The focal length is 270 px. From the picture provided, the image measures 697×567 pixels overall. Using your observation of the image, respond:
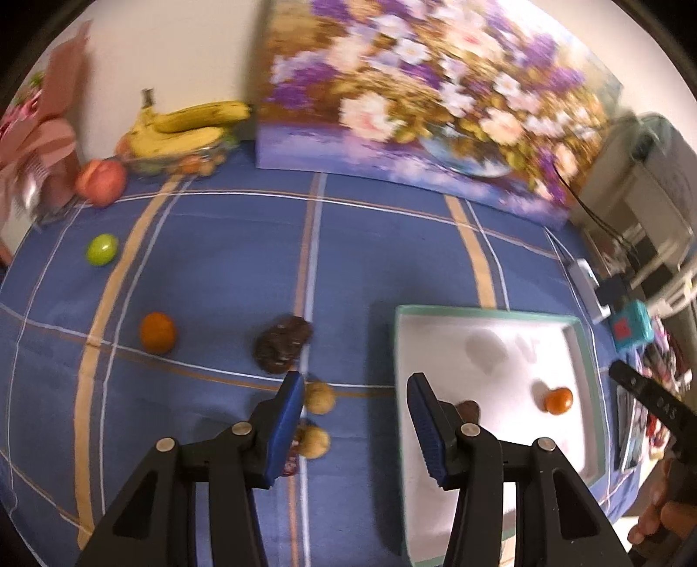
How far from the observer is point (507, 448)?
0.219 ft

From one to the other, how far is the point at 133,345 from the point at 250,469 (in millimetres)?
223

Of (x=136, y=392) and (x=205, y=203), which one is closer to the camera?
(x=136, y=392)

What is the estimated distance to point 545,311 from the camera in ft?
0.992

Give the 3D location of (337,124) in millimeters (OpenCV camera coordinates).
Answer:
(-20, -245, 298)

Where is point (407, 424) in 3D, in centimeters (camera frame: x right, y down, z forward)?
(4.7, 10.0, 20.9)

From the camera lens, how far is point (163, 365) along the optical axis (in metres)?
0.192

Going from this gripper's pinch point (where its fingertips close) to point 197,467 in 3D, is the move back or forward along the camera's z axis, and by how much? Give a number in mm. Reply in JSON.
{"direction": "back", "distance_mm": 71}

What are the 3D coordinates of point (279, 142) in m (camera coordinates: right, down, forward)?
(-0.101, -0.228, 0.312)

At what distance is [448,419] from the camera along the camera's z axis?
7.9 centimetres

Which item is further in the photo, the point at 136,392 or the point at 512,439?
the point at 512,439

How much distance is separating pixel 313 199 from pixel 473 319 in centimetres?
23.9

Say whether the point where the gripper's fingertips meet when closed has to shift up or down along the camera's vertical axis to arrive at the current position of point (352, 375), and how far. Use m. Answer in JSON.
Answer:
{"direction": "down", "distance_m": 0.024}

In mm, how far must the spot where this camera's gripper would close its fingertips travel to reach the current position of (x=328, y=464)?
107

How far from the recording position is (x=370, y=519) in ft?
0.545

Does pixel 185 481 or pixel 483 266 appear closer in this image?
pixel 185 481

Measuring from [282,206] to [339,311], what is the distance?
156 mm

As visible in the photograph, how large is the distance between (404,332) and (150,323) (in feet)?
0.764

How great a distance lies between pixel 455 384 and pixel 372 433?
0.303ft

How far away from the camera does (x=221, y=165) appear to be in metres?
0.332

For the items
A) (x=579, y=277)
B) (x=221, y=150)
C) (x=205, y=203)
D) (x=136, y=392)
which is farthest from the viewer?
(x=579, y=277)

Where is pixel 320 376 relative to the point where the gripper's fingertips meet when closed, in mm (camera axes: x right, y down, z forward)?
(-27, 24, 89)

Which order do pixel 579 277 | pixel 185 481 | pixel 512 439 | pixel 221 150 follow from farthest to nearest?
pixel 579 277 → pixel 221 150 → pixel 512 439 → pixel 185 481

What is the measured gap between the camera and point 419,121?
29.5 cm

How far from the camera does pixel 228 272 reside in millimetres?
247

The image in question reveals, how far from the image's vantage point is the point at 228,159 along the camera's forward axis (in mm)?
342

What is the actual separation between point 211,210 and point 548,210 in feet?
1.860
